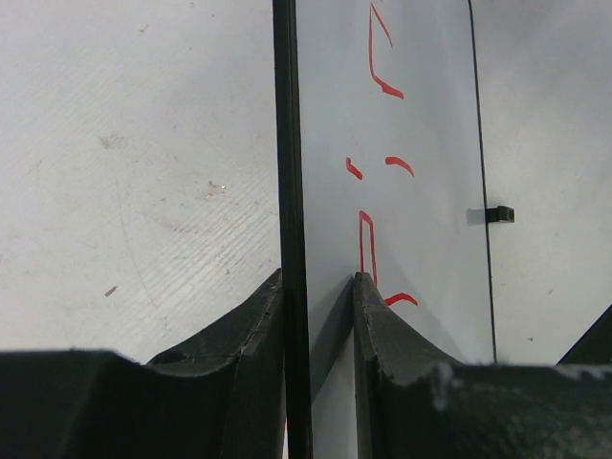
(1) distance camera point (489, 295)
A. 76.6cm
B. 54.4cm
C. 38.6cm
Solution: C. 38.6cm
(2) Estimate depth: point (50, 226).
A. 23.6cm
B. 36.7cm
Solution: B. 36.7cm
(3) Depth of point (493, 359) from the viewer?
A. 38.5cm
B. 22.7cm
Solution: A. 38.5cm
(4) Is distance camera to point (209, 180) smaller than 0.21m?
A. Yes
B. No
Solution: B. No
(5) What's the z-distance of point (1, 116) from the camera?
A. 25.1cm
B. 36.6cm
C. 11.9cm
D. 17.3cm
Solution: B. 36.6cm
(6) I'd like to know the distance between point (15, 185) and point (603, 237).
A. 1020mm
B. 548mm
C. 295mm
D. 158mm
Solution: B. 548mm
